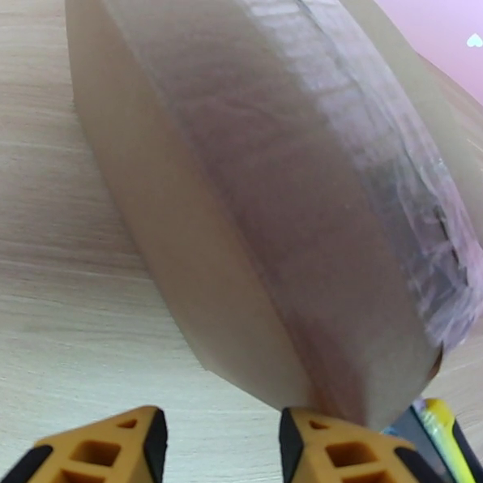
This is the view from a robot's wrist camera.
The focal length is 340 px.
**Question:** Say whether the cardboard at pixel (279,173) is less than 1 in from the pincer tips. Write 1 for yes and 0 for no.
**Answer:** 0

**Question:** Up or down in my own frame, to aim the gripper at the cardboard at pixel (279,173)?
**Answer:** up

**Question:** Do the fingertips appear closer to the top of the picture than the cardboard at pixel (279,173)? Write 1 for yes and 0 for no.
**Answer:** 0

